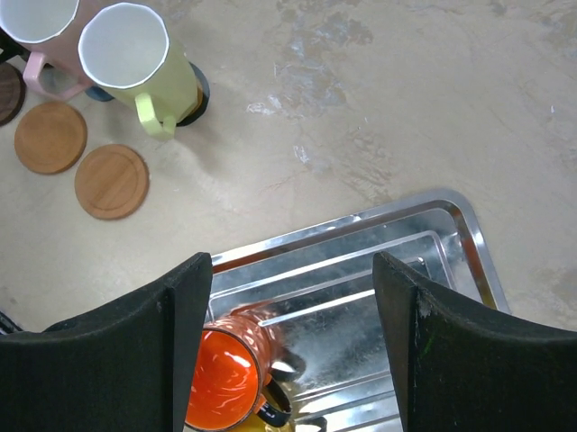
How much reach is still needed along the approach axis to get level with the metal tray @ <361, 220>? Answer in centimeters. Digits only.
16.1

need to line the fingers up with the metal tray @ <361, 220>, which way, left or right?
right

